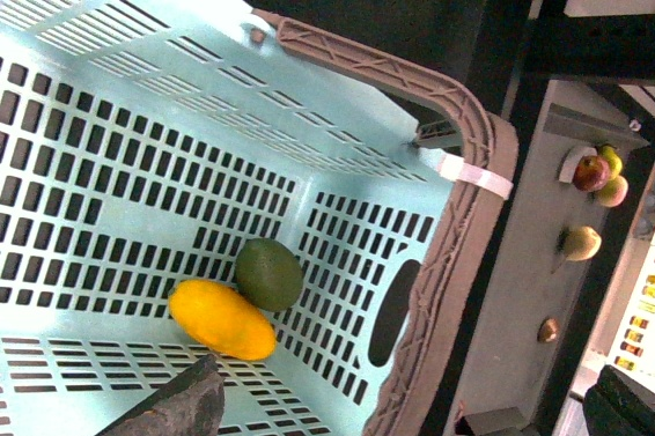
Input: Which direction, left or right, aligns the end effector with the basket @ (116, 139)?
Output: left
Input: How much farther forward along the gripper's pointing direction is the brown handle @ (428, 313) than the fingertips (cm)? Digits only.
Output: 9.8
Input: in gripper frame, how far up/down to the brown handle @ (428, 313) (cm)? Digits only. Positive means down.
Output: 5.2
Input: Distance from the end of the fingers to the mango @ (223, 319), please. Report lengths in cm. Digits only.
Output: 35.0
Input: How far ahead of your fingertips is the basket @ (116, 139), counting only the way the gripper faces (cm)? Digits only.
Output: 29.0
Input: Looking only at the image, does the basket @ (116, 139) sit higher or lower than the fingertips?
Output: higher
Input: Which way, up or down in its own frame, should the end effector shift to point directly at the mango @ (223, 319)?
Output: down
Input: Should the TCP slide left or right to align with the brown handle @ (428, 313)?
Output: right
